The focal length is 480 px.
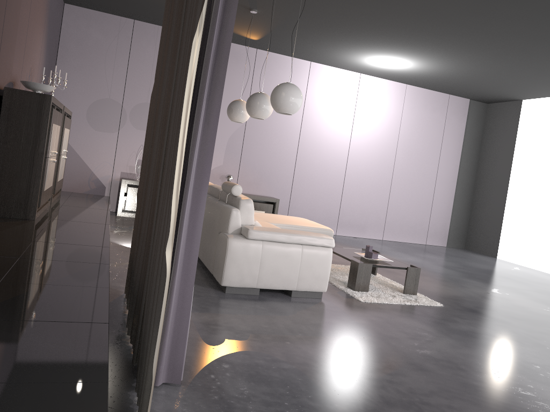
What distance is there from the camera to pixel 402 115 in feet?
29.6

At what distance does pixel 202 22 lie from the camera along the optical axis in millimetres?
1627

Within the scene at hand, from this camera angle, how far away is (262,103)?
16.7 ft

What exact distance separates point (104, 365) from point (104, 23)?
6.70 m

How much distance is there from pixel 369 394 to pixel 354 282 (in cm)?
214

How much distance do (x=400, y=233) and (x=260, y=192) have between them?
2963 mm

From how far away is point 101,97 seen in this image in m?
7.27

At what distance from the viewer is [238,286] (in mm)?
3780

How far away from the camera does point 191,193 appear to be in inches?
81.8

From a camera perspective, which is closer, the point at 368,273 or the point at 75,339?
the point at 75,339

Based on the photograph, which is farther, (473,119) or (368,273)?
(473,119)

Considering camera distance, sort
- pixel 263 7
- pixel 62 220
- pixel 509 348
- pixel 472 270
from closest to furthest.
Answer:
pixel 509 348, pixel 62 220, pixel 263 7, pixel 472 270

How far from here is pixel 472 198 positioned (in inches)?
383

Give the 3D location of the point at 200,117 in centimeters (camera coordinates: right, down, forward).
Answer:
(-32, -28, 204)

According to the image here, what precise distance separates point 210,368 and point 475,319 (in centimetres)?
272

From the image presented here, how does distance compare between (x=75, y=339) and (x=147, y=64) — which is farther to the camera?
(x=147, y=64)

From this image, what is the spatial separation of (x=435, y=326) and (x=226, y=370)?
2.03 m

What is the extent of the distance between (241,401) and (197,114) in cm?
127

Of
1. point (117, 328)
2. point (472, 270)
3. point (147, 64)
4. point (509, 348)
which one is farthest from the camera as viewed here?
point (147, 64)

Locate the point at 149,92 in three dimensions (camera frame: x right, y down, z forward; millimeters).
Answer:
(-1984, -1428, 7494)

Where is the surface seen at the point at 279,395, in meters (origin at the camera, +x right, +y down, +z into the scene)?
(0.02, 0.98, 2.20)

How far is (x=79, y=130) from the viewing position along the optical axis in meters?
7.21

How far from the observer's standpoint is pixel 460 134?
9.49 m
